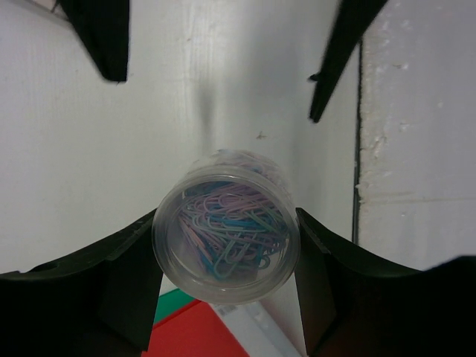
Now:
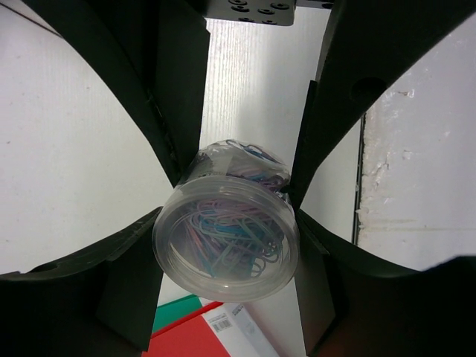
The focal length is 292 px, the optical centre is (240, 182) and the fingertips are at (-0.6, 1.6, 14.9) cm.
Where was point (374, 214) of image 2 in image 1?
[374, 188]
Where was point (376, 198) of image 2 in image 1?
[375, 171]
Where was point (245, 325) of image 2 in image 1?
[252, 307]
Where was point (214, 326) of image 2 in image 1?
[219, 311]
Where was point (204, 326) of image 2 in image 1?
[209, 312]
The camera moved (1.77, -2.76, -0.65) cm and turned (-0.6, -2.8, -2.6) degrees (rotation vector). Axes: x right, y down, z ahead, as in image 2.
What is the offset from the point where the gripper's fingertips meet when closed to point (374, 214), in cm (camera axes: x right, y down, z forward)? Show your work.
In image 1: (374, 188)
Lens distortion: small
With the camera's turn undone = (374, 188) rotated by (0.6, 2.8, 2.6) degrees = (391, 192)
Parallax in y = 192 − 214 = -22 px
Pixels from centre = 192 − 182 = 10 px
Depth = (focal length × move down − pixels from centre × move ahead) ÷ parallax = (292 × (-2.76) − 10 × (-0.65)) ÷ (-22) = (-805.92 − (-6.5)) ÷ (-22) = -799.42 ÷ (-22) = 36.3 cm
Right of the camera ≈ 16.9 cm
Down from the camera ≈ 4.0 cm
From the fingertips = (right, down, depth) − fingertips = (16.9, 4.0, 36.3) − (-0.6, 1.6, 14.9) = (17.5, 2.4, 21.4) cm
Would the fingertips close on that exact spot? no
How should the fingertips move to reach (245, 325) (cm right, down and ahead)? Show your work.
In image 1: (252, 307)
Lens distortion: small
With the camera's turn undone = (252, 307) rotated by (0.6, 2.8, 2.6) degrees = (261, 304)
Parallax in y = 304 − 325 = -21 px
Pixels from centre = 304 − 182 = 122 px
Depth = (focal length × move down − pixels from centre × move ahead) ÷ parallax = (292 × (-2.76) − 122 × (-0.65)) ÷ (-21) = (-805.92 − (-79.3)) ÷ (-21) = -726.62 ÷ (-21) = 34.6 cm
Right of the camera ≈ 0.7 cm
Down from the camera ≈ 17.1 cm
From the fingertips = (right, down, depth) − fingertips = (0.7, 17.1, 34.6) − (-0.6, 1.6, 14.9) = (1.3, 15.5, 19.7) cm
Would the fingertips close on that exact spot? no
